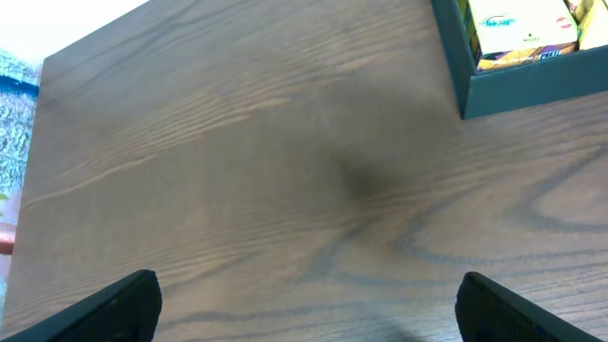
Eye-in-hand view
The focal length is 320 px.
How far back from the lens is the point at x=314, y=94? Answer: 16.4 inches
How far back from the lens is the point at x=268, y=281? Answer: 14.1 inches
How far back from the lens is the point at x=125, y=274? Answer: 16.9 inches
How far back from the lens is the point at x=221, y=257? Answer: 15.2 inches
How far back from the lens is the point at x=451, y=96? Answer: 13.9 inches
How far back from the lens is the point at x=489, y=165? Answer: 12.5 inches
